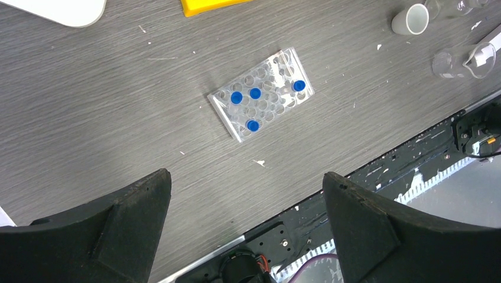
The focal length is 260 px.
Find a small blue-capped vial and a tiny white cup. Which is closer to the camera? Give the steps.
Small blue-capped vial: at (253, 125), depth ≈ 29.7 cm
Tiny white cup: at (409, 23), depth ≈ 40.3 cm
Comparison: 29.7 < 40.3
Closer: small blue-capped vial
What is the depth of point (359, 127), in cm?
45.1
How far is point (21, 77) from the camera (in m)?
0.29
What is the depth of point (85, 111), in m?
0.31
